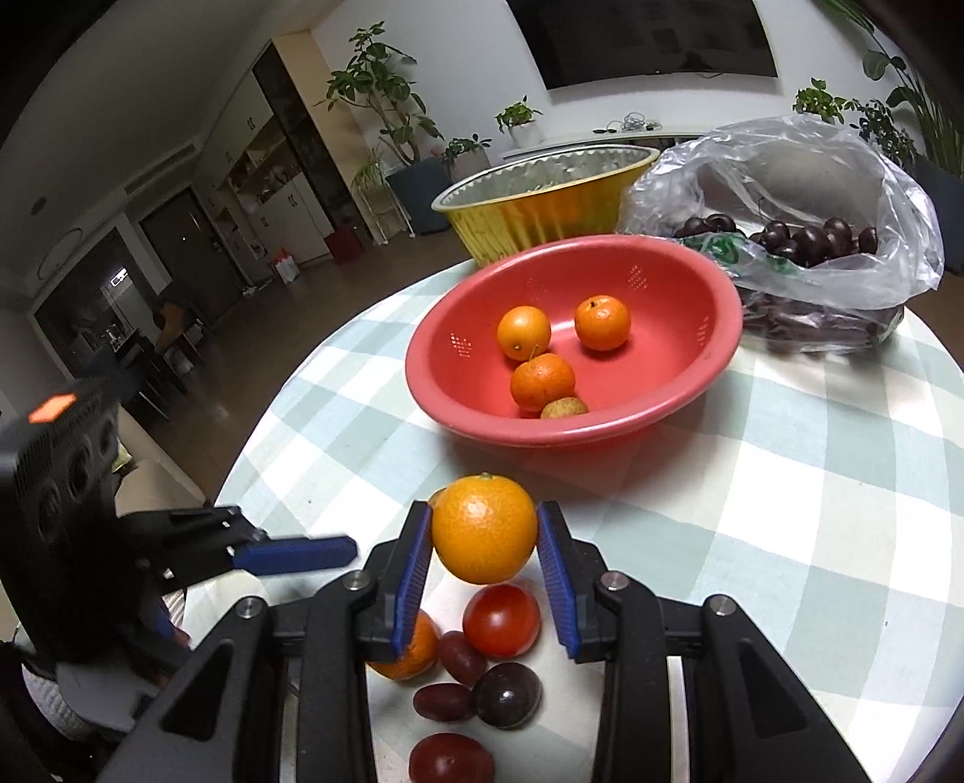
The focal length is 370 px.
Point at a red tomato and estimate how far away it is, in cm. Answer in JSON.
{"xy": [500, 621], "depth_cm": 12.5}
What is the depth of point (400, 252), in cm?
242.5
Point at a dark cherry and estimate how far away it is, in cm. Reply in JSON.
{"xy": [507, 697], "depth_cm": 10.6}
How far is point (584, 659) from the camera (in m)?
0.07
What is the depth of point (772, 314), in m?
0.17
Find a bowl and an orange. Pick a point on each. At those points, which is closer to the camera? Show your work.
Bowl: pixel (681, 300), depth ~ 20.3 cm
Orange: pixel (483, 520), depth ~ 10.8 cm
Comparison: 10.8 < 20.3
Answer: orange
